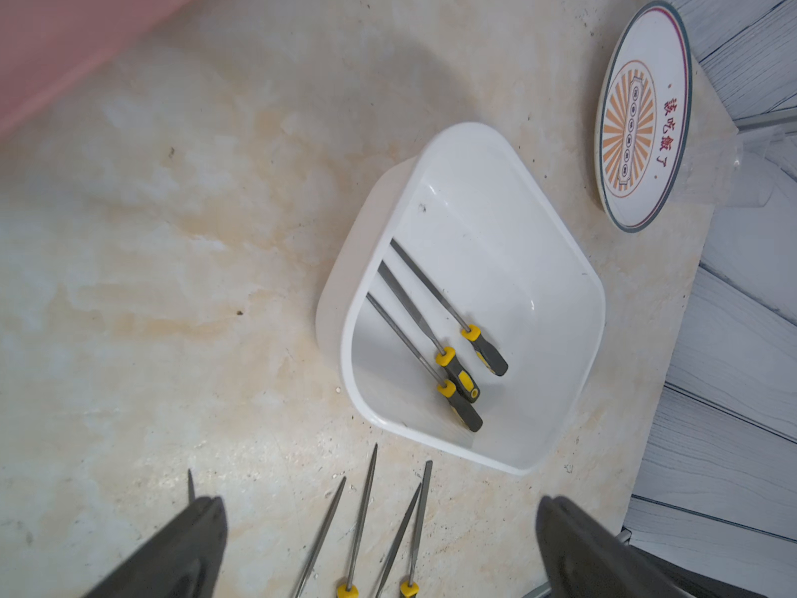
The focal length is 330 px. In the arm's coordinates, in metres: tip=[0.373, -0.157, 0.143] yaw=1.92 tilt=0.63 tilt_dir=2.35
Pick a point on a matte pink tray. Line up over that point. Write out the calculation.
Matte pink tray: pixel (36, 44)
Going straight down, the gripper lands at: (249, 361)
Gap right in the image: about -0.070 m
Gap up in the image: about 0.136 m
Image right, in the arm's axes = (cos(yaw), sin(yaw)) = (cos(1.92), sin(1.92)) = (-0.342, 0.940)
Image up, in the arm's axes = (-sin(yaw), cos(yaw)) = (-0.940, -0.342)
Move = gap right * image right + gap up * image up = -0.070 * (-0.342, 0.940) + 0.136 * (-0.940, -0.342) = (-0.104, -0.112) m
New position = tip + move = (0.373, -0.157) + (-0.104, -0.112) = (0.269, -0.269) m
Length of the move = sqrt((-0.104)^2 + (-0.112)^2) = 0.153 m
Lined up to begin with (within 0.02 m)? 0.153 >= 0.02, so no
